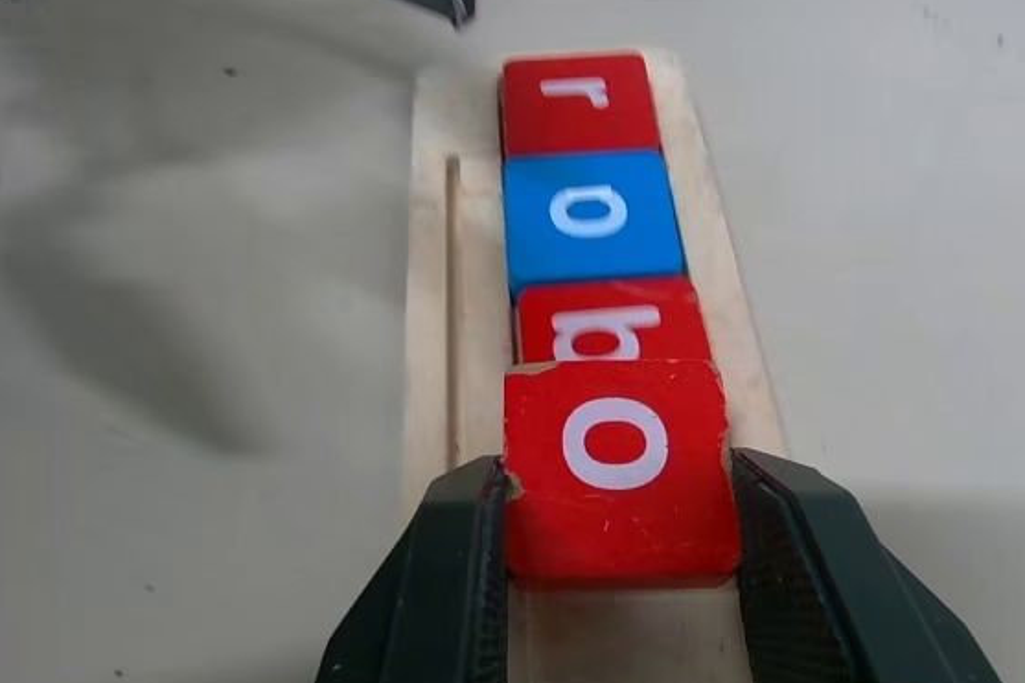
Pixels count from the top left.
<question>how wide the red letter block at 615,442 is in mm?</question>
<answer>about 28 millimetres</answer>
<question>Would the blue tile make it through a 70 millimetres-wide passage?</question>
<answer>yes</answer>
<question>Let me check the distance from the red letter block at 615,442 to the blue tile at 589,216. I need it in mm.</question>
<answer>about 58 millimetres</answer>
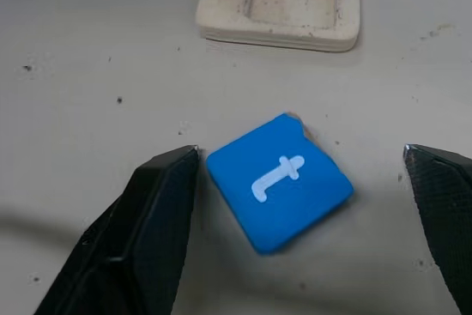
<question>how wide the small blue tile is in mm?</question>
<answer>about 29 millimetres</answer>
